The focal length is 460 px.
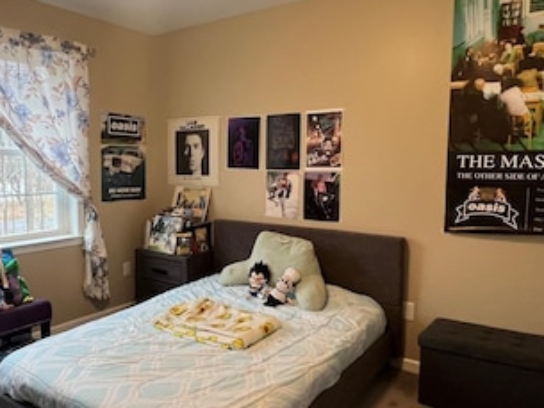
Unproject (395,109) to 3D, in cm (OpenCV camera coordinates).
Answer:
(74, -59, 298)

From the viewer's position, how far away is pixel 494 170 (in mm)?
2691

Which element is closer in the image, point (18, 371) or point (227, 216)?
point (18, 371)

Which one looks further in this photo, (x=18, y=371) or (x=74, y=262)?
(x=74, y=262)

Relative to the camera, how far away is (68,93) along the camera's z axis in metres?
3.21

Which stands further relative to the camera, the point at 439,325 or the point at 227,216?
the point at 227,216

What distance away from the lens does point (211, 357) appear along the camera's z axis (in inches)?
80.9

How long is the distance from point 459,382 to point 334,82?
1.96m

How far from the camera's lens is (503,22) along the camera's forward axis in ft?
8.66

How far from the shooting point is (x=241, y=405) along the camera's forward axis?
168 centimetres

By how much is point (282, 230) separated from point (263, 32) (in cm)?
148

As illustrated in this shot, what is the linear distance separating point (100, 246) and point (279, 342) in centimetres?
183

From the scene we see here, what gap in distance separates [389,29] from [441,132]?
73 centimetres

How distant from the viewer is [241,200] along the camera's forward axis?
3.64 metres

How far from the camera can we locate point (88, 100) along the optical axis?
3.34 meters

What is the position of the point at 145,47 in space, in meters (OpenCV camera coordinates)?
(-1.14, -1.37, 3.93)

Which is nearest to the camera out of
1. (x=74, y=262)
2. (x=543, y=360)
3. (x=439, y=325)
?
(x=543, y=360)

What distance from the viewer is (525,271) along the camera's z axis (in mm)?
2669

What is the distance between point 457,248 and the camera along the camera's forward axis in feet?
9.34

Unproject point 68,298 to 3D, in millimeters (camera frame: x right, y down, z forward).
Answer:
(-1585, 731, 3360)

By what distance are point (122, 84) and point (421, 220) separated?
8.34ft

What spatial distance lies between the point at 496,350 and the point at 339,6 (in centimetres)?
227

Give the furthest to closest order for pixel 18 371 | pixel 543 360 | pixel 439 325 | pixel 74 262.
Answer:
pixel 74 262
pixel 439 325
pixel 543 360
pixel 18 371
